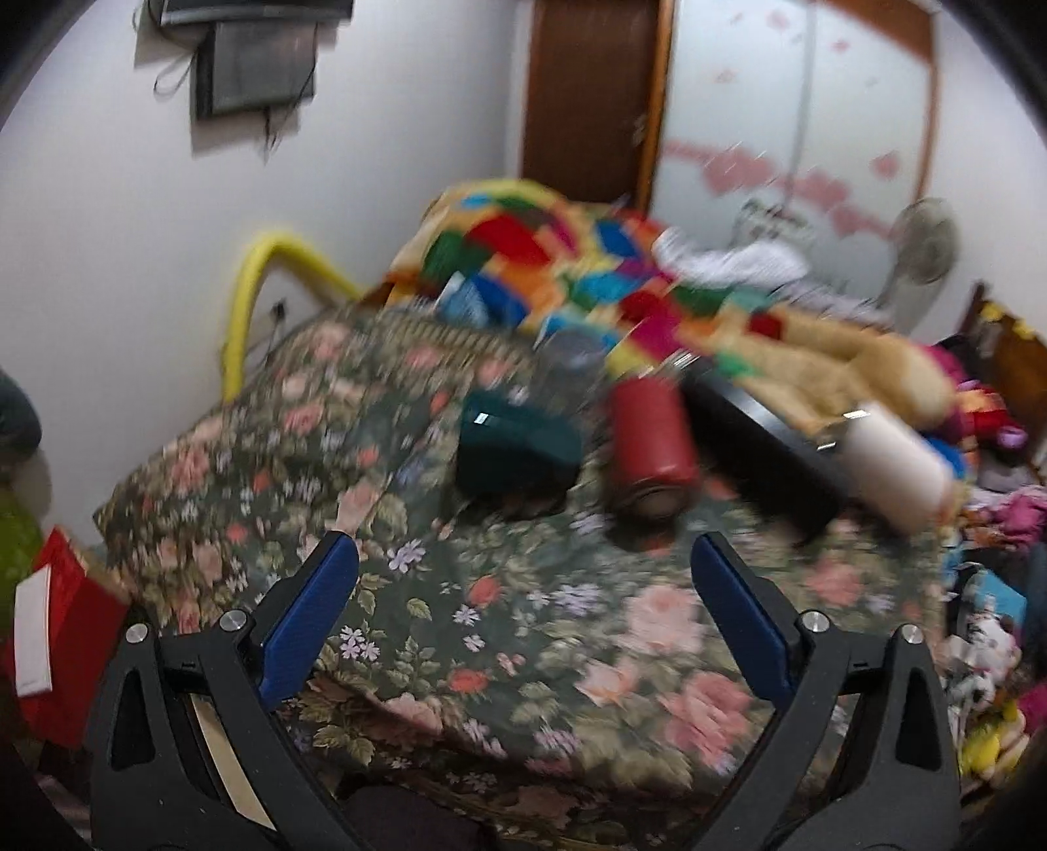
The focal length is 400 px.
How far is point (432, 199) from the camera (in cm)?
179.6
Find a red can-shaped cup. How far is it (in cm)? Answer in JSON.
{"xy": [656, 462], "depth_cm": 25.2}
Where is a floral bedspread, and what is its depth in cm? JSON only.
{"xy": [547, 677], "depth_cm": 20.1}
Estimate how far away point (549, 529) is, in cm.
27.8
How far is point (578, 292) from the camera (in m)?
0.764
